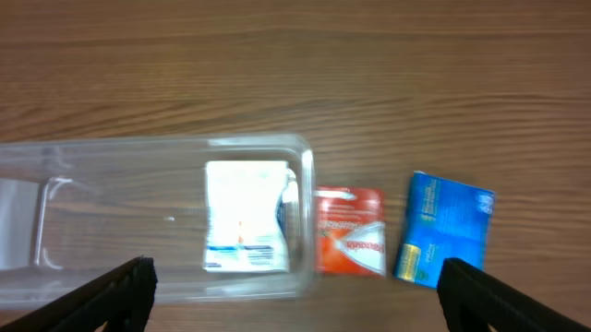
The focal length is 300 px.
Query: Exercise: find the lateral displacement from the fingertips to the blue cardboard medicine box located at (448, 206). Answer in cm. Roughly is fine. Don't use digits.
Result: Right sixteen centimetres.
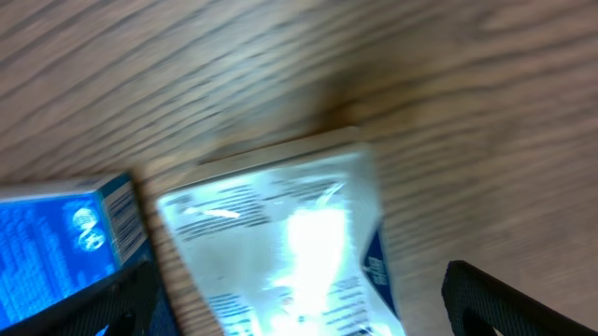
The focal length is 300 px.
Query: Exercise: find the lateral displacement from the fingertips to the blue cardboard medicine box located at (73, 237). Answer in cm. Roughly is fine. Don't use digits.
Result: Left nine centimetres.
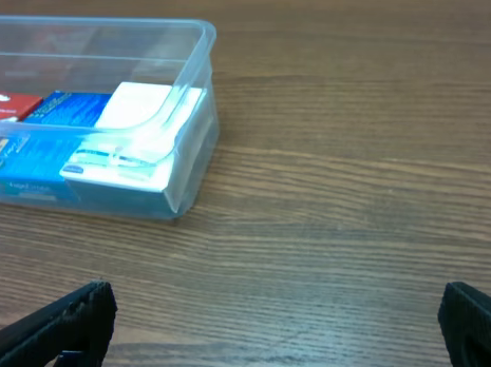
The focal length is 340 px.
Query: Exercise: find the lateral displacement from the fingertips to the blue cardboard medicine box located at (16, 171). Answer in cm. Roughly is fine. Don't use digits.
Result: Left nineteen centimetres.
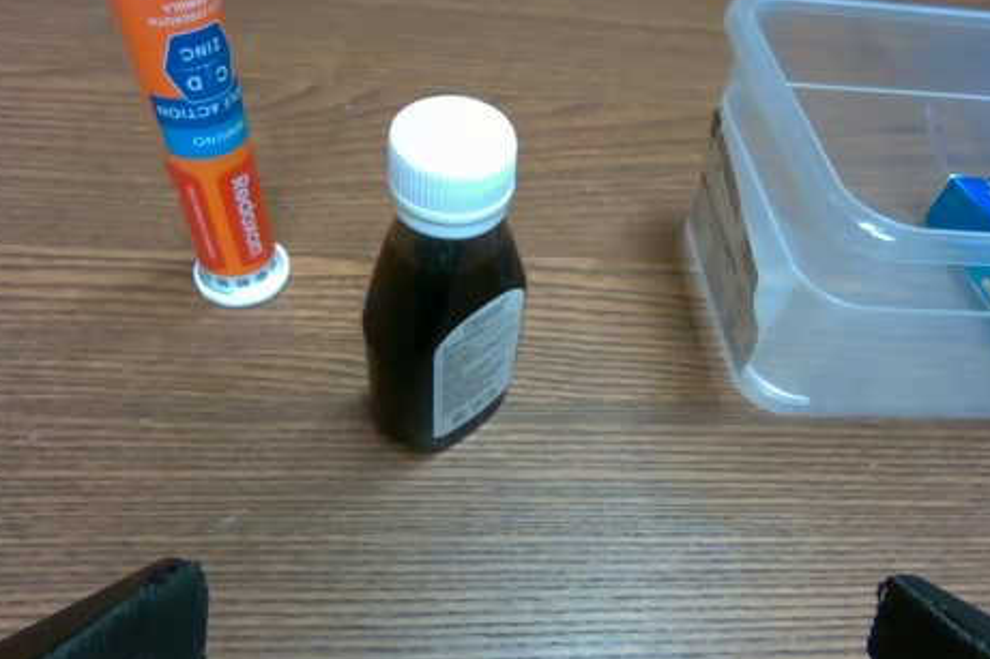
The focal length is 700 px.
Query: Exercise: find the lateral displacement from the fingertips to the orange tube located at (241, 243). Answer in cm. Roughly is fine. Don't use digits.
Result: Left ten centimetres.
